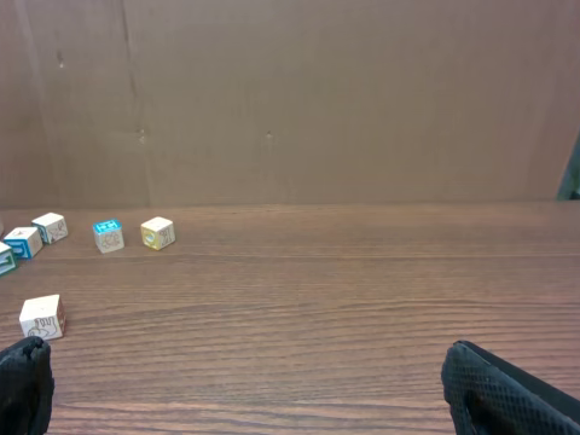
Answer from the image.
The estimated depth of the pale wooden cube located at (158, 237) from the camera is 50.5 centimetres.
Relative to my fingers, the pale wooden cube located at (158, 237) is on my left.
